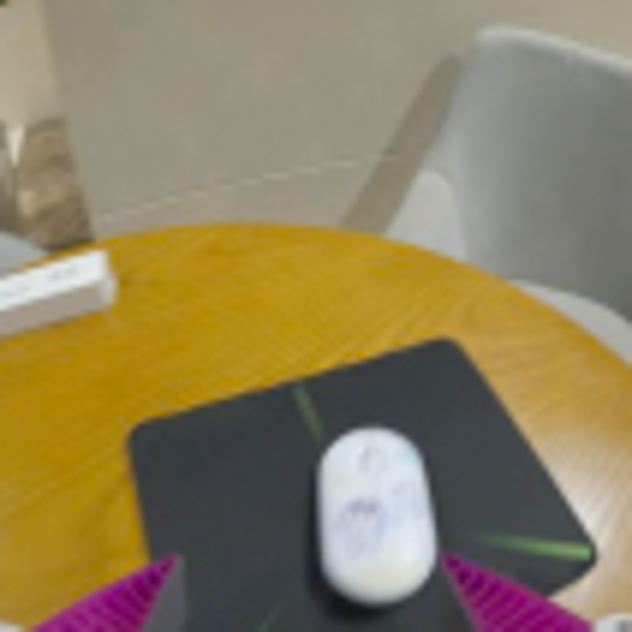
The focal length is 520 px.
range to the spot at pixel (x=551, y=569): 24.7 centimeters
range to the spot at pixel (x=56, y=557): 25.1 centimeters
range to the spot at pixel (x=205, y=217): 92.8 centimeters
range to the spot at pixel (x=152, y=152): 80.5 centimeters
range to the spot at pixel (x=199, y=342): 37.4 centimeters
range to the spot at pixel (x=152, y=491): 28.4 centimeters
